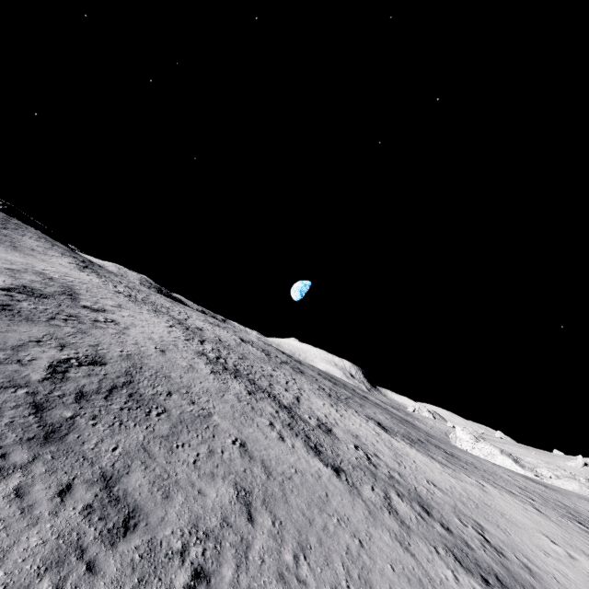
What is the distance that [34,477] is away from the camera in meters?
8.06

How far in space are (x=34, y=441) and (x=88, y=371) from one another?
246 inches

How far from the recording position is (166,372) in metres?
20.0

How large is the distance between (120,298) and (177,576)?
40.3m

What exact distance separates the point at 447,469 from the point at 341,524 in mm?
21755

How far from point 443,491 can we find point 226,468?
18044mm

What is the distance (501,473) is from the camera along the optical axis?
127ft

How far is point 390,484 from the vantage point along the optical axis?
62.0ft

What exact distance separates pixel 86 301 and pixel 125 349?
1272 cm

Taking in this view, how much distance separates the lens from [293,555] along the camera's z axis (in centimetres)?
973

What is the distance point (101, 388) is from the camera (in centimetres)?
1397

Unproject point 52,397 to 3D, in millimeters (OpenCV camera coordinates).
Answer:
(-9555, 4059, 11648)

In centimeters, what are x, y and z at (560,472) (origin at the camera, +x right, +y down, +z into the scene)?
(5595, 3740, 6184)

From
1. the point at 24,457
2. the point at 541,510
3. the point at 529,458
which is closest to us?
the point at 24,457

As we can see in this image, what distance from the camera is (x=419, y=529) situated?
15.0 meters

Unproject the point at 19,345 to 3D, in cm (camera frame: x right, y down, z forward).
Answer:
(-1321, 246, 1416)

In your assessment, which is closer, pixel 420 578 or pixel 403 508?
pixel 420 578

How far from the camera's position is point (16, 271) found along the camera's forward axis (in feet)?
96.1

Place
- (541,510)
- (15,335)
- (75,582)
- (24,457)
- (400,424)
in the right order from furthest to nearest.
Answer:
1. (400,424)
2. (541,510)
3. (15,335)
4. (24,457)
5. (75,582)

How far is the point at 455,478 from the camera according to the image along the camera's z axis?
26609 millimetres

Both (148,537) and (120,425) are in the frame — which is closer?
(148,537)

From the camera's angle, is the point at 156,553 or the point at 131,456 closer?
the point at 156,553

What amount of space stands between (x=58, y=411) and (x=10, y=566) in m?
5.95
